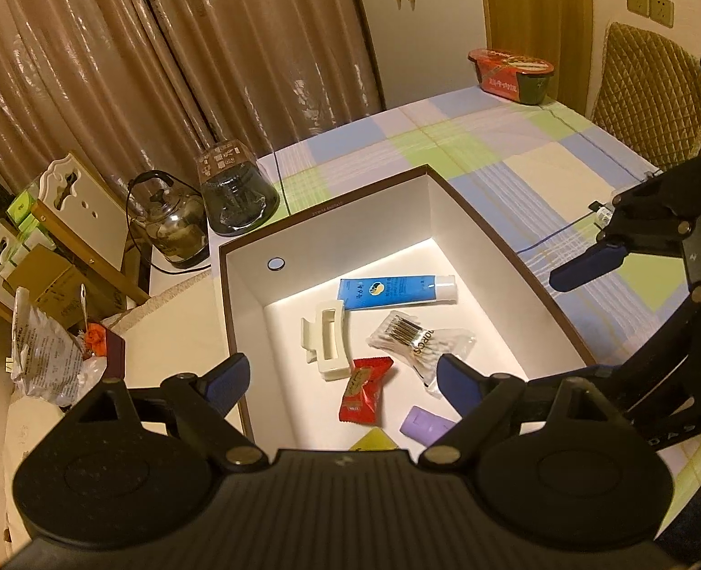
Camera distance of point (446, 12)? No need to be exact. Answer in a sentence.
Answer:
The depth is 28 inches.
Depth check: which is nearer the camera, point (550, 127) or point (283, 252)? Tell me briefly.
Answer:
Point (283, 252), I think.
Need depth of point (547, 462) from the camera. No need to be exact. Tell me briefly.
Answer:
2 inches.
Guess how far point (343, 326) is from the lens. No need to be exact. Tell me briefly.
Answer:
15 inches, roughly.
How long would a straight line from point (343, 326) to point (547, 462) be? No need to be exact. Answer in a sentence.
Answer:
That's roughly 13 inches.
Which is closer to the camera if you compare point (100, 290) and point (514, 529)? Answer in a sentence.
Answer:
Point (514, 529) is closer.
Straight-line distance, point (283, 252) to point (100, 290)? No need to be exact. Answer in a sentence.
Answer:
It's about 32 inches.
